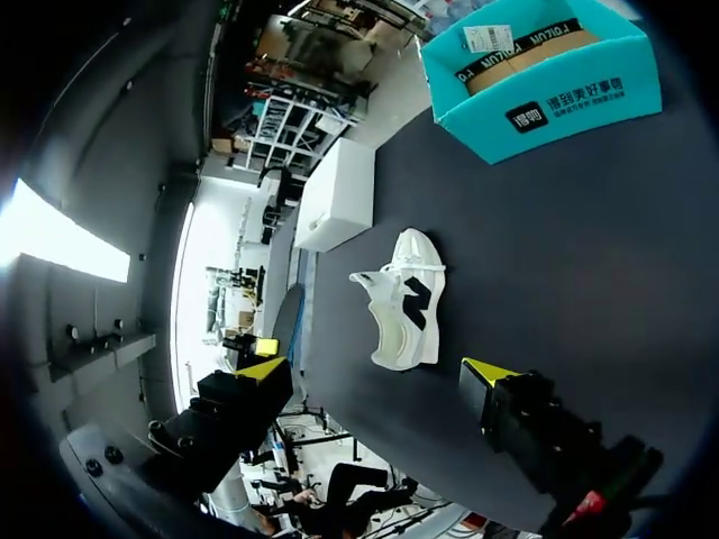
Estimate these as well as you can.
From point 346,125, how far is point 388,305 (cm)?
Approximately 357.6 centimetres
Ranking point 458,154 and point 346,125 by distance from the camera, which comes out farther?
Point 346,125
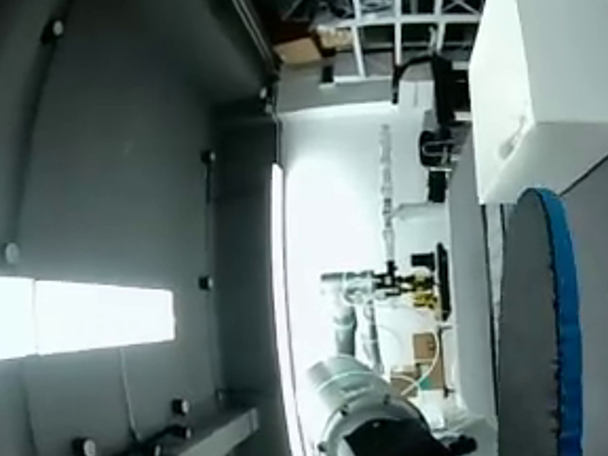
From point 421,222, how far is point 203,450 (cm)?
Approximately 293.7 centimetres
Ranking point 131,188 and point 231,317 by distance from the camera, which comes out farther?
Point 231,317
